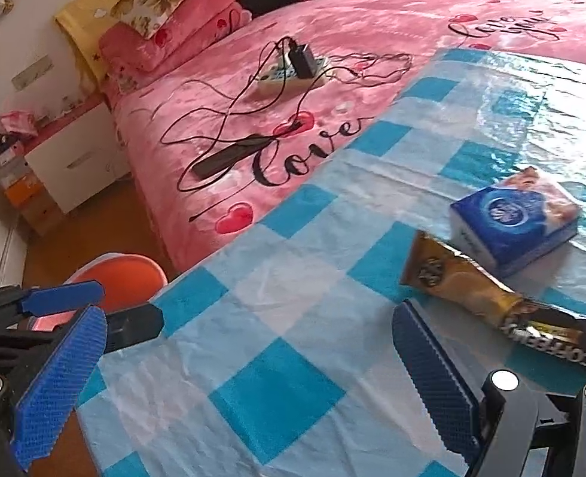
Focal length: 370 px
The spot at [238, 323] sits 23 centimeters from the camera.
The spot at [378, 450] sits 15 centimeters from the camera.
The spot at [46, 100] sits 167 centimeters from the camera.
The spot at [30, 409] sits 6 centimeters from the camera.
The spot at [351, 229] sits 26 centimeters from the camera.
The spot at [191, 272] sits 28 centimeters from the camera.
